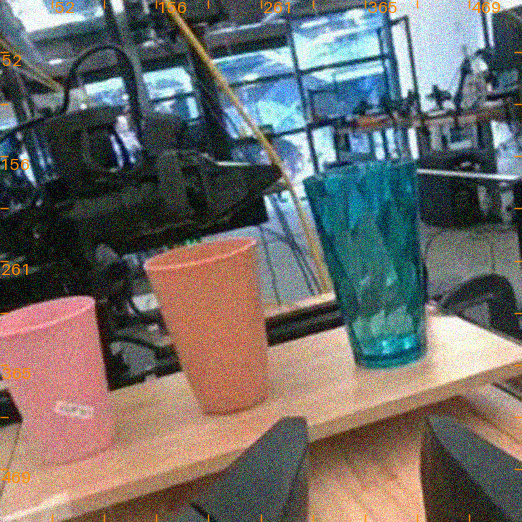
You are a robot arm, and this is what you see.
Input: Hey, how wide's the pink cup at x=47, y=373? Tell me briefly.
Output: It measures about 0.066 meters.
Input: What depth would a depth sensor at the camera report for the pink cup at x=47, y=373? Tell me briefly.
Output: It's roughly 0.472 meters from the lens.
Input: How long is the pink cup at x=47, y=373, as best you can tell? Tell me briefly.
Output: Estimated 0.123 meters.
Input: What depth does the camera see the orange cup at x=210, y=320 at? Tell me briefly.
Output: Roughly 0.498 meters from the viewpoint.
